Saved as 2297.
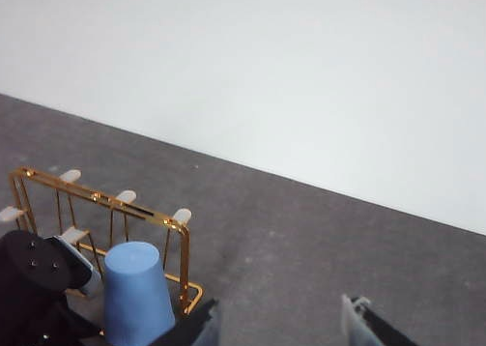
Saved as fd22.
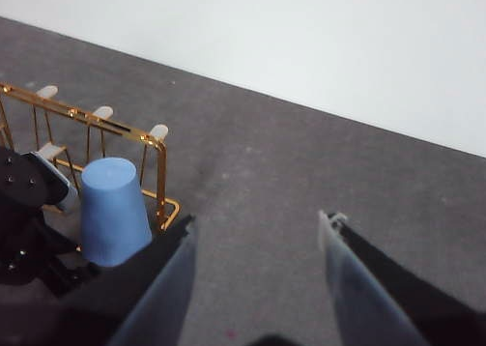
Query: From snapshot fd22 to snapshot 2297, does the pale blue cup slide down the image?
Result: yes
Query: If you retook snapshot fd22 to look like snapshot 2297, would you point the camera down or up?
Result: up
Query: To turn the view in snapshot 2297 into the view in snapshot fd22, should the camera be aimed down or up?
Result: down
